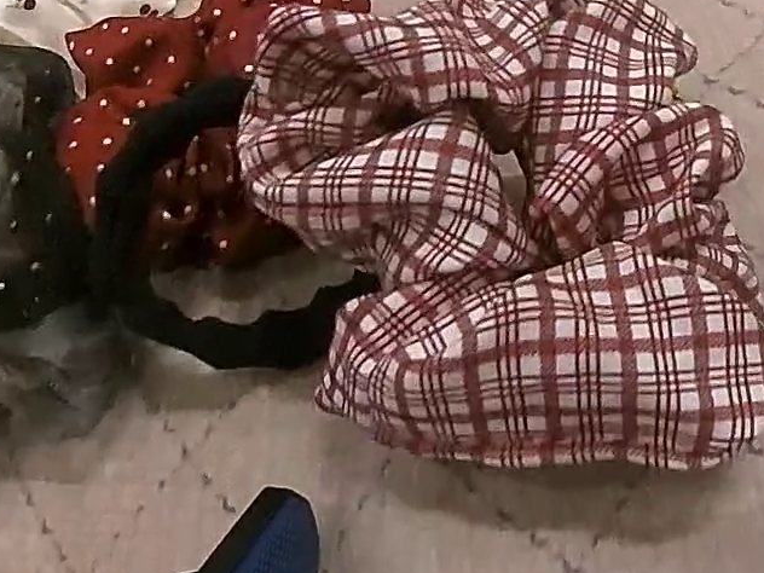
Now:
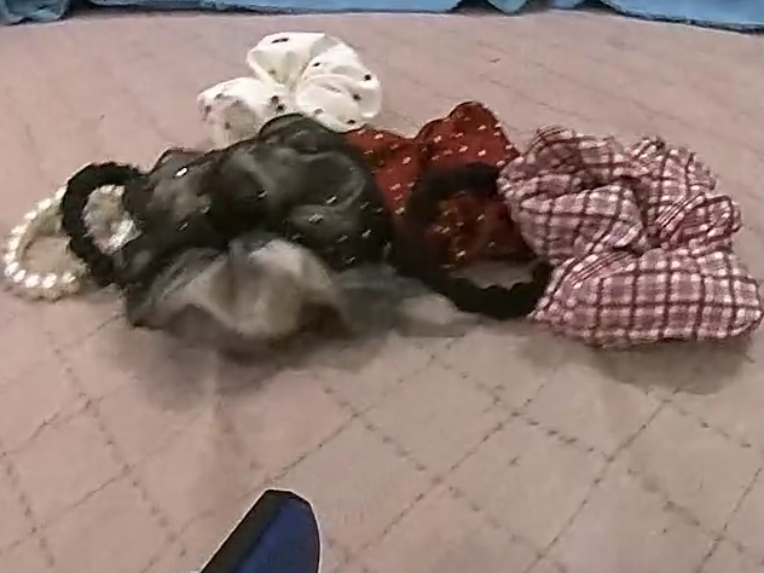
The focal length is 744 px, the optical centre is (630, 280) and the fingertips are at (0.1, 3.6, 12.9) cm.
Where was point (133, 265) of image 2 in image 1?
out of view
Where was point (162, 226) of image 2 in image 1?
out of view
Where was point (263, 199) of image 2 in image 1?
out of view
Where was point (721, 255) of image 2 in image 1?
[679, 272]
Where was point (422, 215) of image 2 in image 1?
[128, 210]
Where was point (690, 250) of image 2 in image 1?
[614, 262]
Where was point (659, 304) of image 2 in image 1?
[534, 408]
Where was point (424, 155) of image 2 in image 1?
[196, 46]
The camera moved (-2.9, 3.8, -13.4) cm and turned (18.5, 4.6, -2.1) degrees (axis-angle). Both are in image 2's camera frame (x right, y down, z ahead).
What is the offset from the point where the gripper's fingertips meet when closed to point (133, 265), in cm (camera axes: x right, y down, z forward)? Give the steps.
Same point in image 1: out of view, so can't triangulate
Estimated depth ≈ 19.5 cm
Right of the camera ≈ -15.6 cm
Down from the camera ≈ -0.5 cm
From the fingertips = (right, down, depth) − fingertips = (-15.6, -0.5, 19.5) − (0.1, 3.6, 12.9) = (-15.7, -4.1, 6.6) cm
Would the fingertips close on that exact spot? no
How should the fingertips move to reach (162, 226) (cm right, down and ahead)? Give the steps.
Same point in image 1: out of view, so can't triangulate
Estimated depth ≈ 20.0 cm
Right of the camera ≈ -14.7 cm
Down from the camera ≈ -1.7 cm
From the fingertips = (right, down, depth) − fingertips = (-14.7, -1.7, 20.0) − (0.1, 3.6, 12.9) = (-14.8, -5.3, 7.1) cm
Would the fingertips close on that exact spot? no
